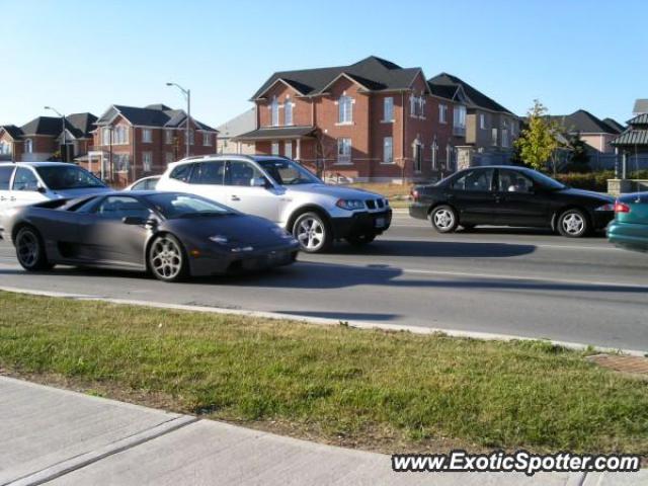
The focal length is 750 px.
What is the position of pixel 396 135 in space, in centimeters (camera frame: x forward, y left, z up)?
(5475, -532, 792)

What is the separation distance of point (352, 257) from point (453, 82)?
54553mm

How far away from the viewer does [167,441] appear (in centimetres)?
427

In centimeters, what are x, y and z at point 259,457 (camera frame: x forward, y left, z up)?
(403, 35, -116)

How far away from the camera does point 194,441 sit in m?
4.27

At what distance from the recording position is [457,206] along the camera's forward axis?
17016 mm

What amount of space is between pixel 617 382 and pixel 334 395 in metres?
1.95

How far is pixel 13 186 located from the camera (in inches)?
641

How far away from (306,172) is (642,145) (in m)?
21.8

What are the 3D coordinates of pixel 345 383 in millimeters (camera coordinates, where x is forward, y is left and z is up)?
(5125, -150, -964)

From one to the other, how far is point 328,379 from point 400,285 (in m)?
5.10

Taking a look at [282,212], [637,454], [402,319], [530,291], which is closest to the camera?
[637,454]

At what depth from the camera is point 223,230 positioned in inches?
413

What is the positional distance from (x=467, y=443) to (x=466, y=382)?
968 mm

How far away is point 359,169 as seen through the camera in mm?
56031

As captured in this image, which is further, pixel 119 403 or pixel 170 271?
pixel 170 271

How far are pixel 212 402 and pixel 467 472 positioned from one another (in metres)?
1.80

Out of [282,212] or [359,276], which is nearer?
[359,276]

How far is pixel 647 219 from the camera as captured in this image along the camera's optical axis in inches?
444

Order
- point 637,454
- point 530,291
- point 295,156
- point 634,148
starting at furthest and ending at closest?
point 295,156 > point 634,148 > point 530,291 > point 637,454

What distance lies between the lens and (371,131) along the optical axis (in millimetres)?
55719

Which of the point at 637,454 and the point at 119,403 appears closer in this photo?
the point at 637,454

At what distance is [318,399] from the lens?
483 cm
